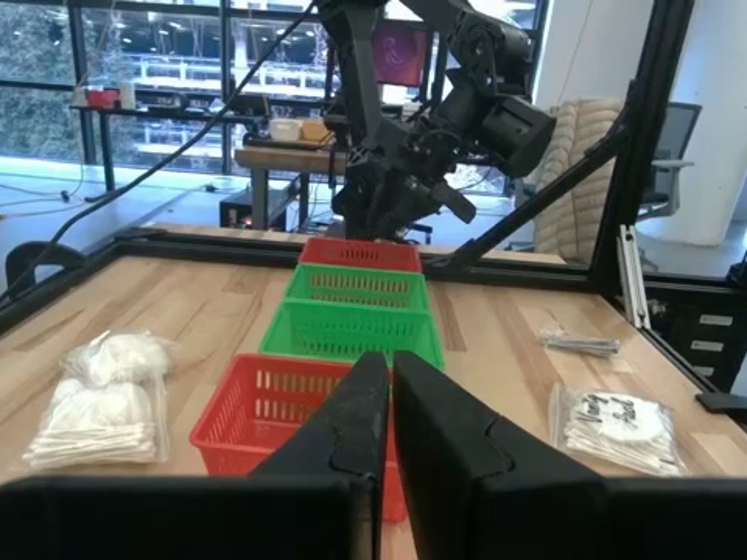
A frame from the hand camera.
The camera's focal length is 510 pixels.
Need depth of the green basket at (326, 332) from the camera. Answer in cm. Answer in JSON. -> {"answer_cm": 51.4}
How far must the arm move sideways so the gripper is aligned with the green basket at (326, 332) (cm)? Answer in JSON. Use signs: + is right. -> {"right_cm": -3.5}
